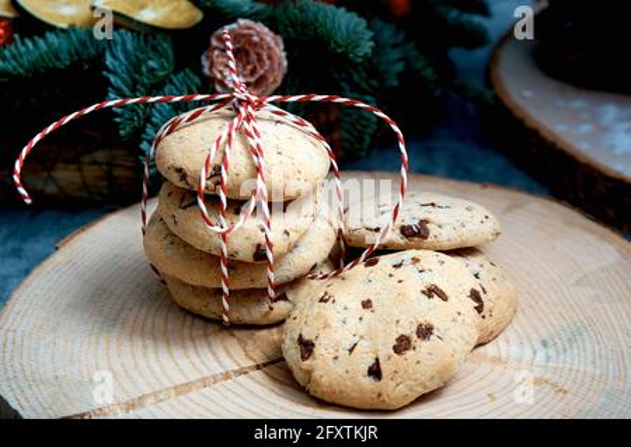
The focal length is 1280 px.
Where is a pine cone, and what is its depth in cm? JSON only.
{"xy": [248, 58], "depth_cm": 53.7}
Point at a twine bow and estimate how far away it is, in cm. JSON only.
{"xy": [257, 154], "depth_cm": 44.1}
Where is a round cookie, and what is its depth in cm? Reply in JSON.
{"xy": [383, 331], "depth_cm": 42.9}
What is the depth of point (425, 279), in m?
0.440
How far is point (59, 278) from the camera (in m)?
0.492
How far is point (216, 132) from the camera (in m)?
0.453
